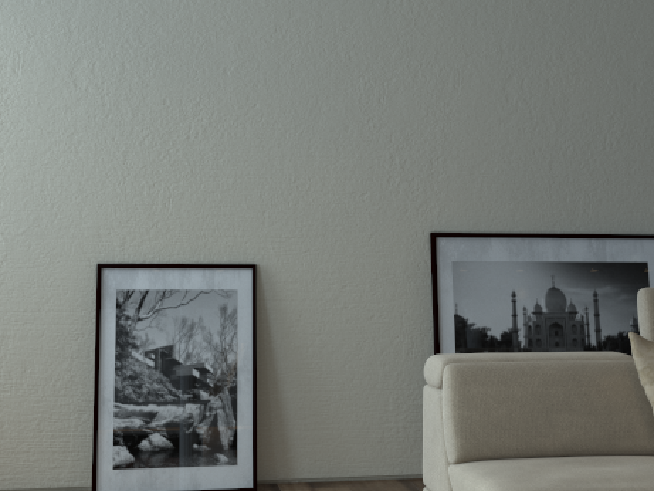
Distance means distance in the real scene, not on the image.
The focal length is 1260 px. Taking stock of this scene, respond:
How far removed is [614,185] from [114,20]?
8.17 feet

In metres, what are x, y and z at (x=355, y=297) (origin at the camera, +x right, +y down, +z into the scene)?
(0.13, 0.24, 5.84)

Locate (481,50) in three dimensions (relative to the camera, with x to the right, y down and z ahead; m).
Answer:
(0.74, -0.93, 5.93)

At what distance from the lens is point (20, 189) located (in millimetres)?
5584

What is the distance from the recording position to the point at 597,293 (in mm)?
5966

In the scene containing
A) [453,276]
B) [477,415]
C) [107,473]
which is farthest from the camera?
[453,276]

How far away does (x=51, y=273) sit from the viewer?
561cm

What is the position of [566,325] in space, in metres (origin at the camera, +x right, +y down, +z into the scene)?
(1.13, 0.38, 5.92)

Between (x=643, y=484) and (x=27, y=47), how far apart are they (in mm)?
3289

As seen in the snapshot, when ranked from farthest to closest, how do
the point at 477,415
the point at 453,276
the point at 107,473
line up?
the point at 453,276, the point at 107,473, the point at 477,415

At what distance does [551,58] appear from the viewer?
236 inches

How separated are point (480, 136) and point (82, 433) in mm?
2248

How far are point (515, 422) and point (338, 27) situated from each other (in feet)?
7.60

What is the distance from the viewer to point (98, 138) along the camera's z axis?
5636mm

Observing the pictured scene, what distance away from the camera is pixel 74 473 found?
5643 mm

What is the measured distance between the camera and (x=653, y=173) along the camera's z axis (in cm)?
608

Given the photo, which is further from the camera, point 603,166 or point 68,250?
point 603,166

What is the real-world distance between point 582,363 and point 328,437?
1.74 meters

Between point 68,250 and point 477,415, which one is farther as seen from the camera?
point 68,250

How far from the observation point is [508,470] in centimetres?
400

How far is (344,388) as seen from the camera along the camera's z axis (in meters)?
5.83

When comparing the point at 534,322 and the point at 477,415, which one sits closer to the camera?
the point at 477,415

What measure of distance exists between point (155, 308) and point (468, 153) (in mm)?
1616
